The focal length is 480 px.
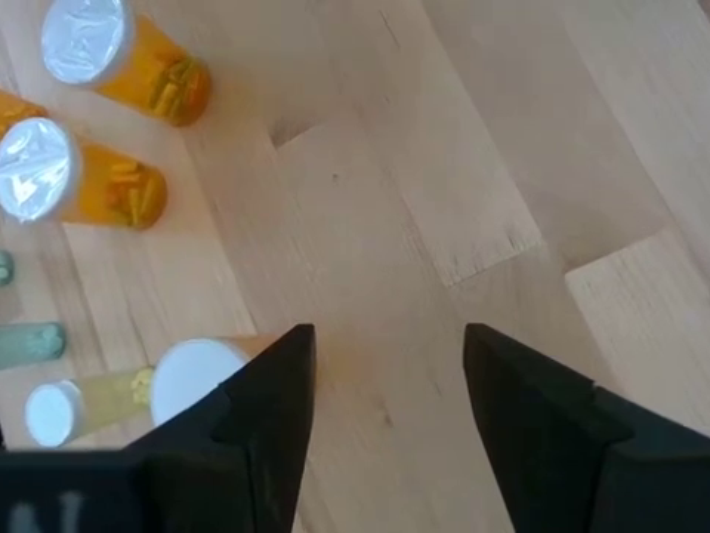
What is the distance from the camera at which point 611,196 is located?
0.197m

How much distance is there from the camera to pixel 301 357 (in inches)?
3.39

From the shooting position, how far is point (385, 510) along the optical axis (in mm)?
217

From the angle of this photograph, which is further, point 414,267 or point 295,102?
point 295,102

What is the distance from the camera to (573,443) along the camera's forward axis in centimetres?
6.4

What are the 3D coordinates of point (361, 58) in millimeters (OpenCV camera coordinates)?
(3, -101, 232)

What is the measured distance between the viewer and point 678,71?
0.192 m

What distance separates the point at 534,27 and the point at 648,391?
6.31 inches

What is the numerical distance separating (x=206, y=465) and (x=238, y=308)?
0.204 meters

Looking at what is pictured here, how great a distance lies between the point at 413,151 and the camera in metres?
0.222

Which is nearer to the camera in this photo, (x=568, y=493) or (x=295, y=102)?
(x=568, y=493)

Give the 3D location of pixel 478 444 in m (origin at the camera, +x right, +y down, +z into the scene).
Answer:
(0.053, 0.077, 0.207)

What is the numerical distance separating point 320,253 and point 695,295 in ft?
0.518

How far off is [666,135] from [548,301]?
8.1 centimetres

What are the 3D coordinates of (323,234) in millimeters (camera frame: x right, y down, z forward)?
(-15, -15, 233)

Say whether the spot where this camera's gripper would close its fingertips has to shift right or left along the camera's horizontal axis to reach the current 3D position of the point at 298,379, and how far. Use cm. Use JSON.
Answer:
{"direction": "left", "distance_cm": 1.9}

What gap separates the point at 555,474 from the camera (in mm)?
69

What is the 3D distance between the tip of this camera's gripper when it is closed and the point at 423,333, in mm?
110

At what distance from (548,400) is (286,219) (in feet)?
0.607

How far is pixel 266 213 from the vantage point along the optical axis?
0.794ft

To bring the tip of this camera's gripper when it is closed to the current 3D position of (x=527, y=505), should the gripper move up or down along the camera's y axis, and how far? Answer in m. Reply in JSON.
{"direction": "down", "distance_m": 0.020}

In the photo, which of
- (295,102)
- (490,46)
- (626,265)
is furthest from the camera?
(295,102)

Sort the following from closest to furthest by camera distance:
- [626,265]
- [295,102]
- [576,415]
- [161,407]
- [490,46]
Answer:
1. [576,415]
2. [161,407]
3. [626,265]
4. [490,46]
5. [295,102]

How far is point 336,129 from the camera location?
234 millimetres

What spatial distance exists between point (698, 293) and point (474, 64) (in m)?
0.133

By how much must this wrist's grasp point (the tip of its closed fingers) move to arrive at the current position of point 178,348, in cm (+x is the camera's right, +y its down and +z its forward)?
(-7.3, 1.1, 6.3)

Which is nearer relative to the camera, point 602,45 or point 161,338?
point 602,45
